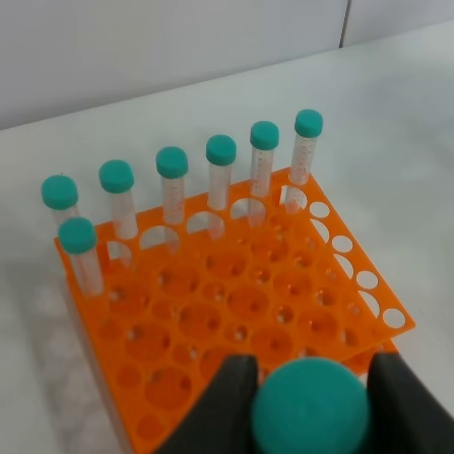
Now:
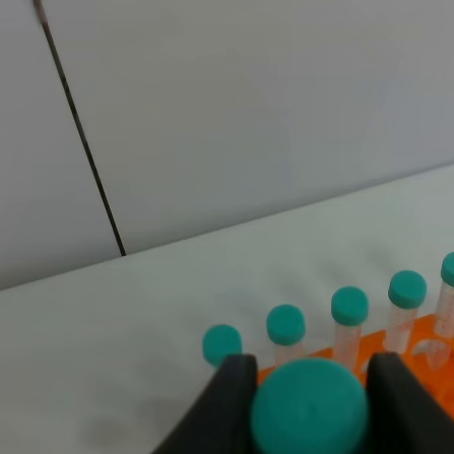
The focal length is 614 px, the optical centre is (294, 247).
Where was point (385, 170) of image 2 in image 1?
[220, 65]
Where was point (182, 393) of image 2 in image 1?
[32, 252]
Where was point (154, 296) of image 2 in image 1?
[1, 172]
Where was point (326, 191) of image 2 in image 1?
[166, 83]
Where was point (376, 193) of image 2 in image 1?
[211, 86]
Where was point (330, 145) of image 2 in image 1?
[166, 38]
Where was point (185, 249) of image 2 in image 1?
[30, 131]
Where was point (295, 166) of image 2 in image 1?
[133, 55]
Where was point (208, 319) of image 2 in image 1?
hidden
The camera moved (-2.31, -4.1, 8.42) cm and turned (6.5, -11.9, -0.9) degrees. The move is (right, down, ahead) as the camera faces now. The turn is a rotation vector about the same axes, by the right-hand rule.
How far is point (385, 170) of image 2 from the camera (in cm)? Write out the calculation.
Same point in image 1: (220, 65)
Lens distortion: small
With the camera's turn undone = (220, 65) rotated by (-6.5, 11.9, 0.9) degrees = (351, 139)
Shift in x = 351 - 385 = -34 px
Pixels from centre = 351 - 294 = 57 px
Depth = (focal length * move right - pixels from centre * move ahead) / shift = (614 * (-2.31) - 57 * 8.42) / (-34) = (-1418.34 - 479.94) / (-34) = -1898.28 / (-34) = 55.8 cm
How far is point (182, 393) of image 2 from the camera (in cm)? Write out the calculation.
Same point in image 1: (32, 252)
Lens distortion: small
With the camera's turn undone = (32, 252) rotated by (-6.5, 11.9, 0.9) degrees = (171, 317)
Shift in y = 317 - 393 = -76 px
Pixels from centre = 317 - 247 = 70 px
Depth = (focal length * move down - pixels from centre * move ahead) / shift = (614 * (-4.1) - 70 * 8.42) / (-76) = (-2517.4 - 589.4) / (-76) = -3106.8 / (-76) = 40.9 cm
